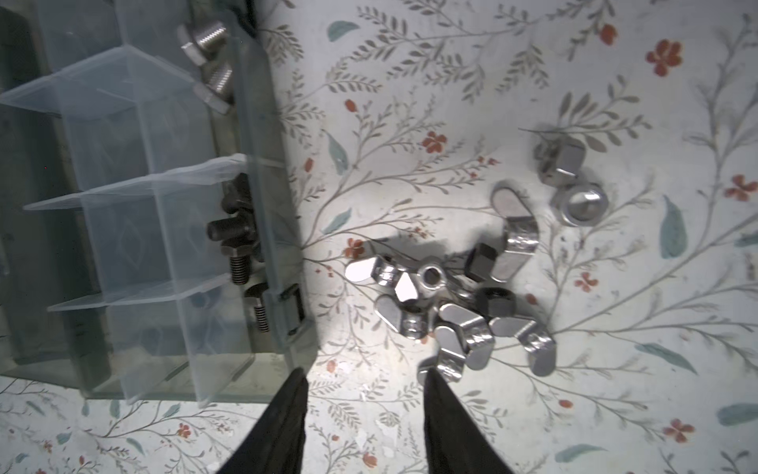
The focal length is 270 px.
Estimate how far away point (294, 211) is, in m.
0.209
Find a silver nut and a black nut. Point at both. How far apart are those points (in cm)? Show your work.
Silver nut: pixel (561, 160), depth ≈ 14.4 cm
Black nut: pixel (480, 262), depth ≈ 16.2 cm
Gap in the image plane ≈ 6.5 cm
Depth gap = 16.2 - 14.4 = 1.8 cm
Total distance = √(gap in the image plane² + depth gap²) = √(6.5² + 1.8²) = 6.7 cm
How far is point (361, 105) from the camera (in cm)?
18.8
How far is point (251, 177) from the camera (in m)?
0.163
